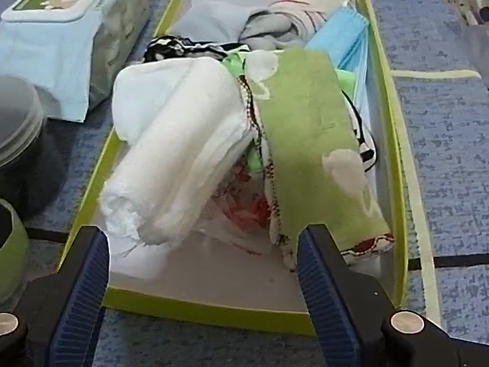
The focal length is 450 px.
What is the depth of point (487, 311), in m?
0.17
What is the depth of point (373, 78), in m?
0.28
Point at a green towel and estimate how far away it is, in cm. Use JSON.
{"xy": [316, 182], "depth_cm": 19.0}
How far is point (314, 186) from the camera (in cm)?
18.9
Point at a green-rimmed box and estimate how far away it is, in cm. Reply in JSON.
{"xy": [207, 281], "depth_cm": 21.0}
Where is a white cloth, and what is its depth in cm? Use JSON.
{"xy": [154, 195], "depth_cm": 17.2}
